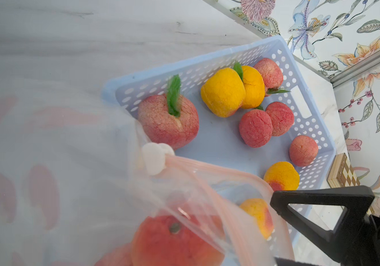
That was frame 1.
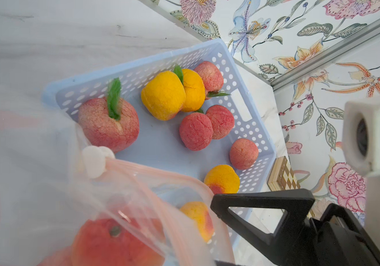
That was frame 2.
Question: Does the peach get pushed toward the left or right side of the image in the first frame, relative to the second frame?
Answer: right

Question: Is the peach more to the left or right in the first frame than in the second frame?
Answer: right

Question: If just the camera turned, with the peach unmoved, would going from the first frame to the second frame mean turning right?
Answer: yes

